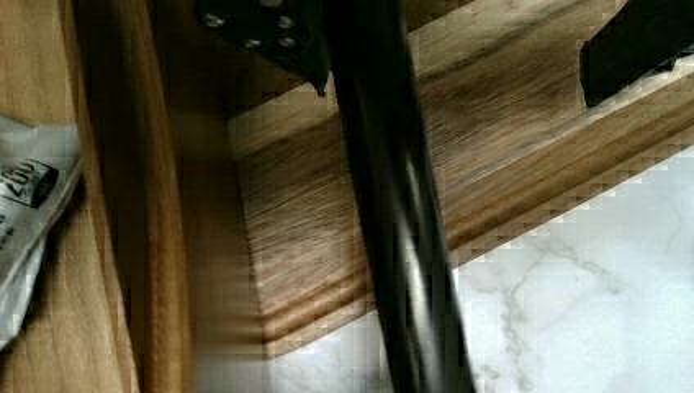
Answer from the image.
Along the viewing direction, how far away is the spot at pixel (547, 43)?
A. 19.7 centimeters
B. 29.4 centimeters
A
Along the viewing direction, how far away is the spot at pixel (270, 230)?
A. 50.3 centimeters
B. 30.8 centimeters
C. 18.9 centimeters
C
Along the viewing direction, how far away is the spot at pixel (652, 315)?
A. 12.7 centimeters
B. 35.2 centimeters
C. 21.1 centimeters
C
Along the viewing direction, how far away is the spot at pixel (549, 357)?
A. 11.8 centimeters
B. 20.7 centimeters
B
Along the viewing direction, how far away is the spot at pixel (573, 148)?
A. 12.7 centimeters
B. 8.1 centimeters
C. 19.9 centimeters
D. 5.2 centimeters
C
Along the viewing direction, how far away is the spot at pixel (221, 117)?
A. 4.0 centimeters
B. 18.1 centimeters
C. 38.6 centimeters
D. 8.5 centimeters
B
